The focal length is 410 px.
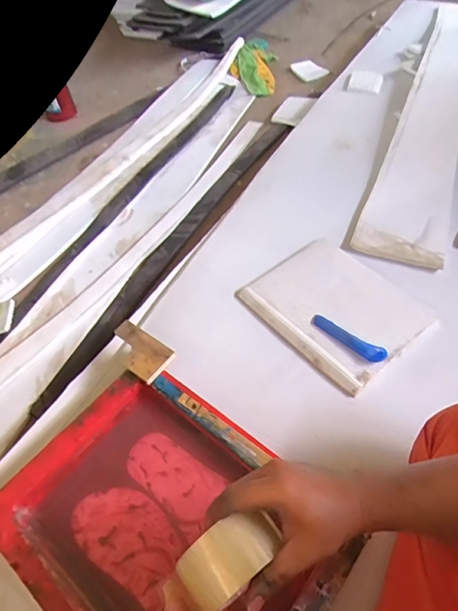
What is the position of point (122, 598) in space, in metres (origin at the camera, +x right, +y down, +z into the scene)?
(-0.130, 0.359, 0.500)

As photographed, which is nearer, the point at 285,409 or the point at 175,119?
the point at 285,409

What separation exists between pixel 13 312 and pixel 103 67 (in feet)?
3.839

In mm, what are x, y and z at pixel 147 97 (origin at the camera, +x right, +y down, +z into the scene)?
(-272, -693, 1360)

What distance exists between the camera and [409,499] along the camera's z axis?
344 millimetres

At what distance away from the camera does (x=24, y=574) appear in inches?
19.50

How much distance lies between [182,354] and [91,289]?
0.981 feet

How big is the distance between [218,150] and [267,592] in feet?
3.627

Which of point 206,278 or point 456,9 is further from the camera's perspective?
point 456,9

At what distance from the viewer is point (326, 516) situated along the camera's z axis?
13.55 inches

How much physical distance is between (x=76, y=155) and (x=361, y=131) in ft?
2.753

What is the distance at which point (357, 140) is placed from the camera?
1080 millimetres

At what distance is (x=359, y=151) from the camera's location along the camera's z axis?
1069 mm

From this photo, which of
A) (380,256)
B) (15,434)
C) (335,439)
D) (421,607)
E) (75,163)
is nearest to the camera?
(421,607)

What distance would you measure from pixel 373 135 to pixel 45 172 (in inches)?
36.71

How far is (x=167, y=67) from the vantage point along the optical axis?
1.476 meters

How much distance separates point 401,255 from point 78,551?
2.411 feet

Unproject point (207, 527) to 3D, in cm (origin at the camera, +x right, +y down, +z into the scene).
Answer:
(-1.8, 18.8, 34.5)

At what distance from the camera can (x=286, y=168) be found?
102.4 cm

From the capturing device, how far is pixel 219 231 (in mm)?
889

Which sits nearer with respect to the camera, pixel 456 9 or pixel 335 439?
pixel 335 439

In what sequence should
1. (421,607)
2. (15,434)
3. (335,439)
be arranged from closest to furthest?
(421,607), (335,439), (15,434)

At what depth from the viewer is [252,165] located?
3.757 ft
